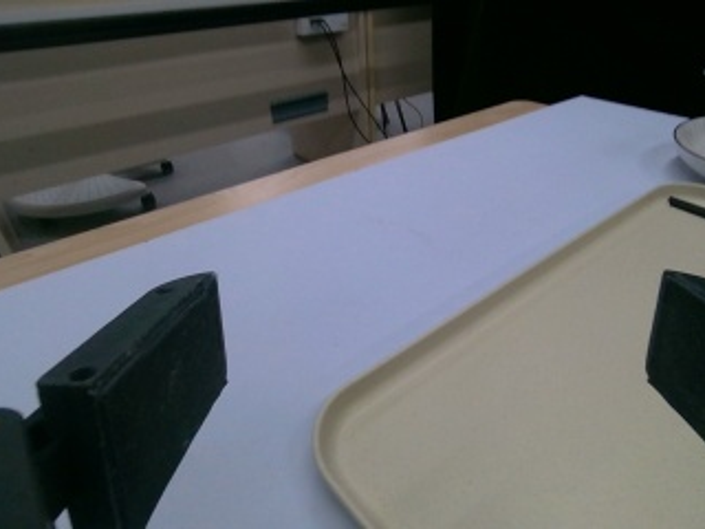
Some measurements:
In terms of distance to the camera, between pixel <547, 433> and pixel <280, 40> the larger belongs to pixel <280, 40>.
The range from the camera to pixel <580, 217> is 35.8 cm.
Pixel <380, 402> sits 22.0 cm from the camera.
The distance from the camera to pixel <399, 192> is 41.2 cm.
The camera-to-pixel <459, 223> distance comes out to 36.0 cm.
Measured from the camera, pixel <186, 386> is 8.2 cm away.
